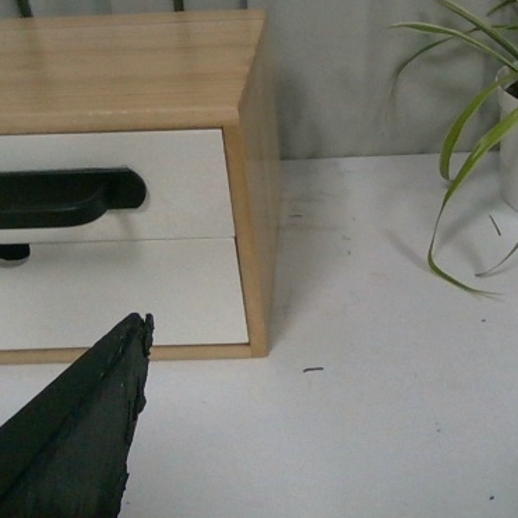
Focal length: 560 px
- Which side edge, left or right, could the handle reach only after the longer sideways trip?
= right
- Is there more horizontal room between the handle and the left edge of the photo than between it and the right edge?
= no
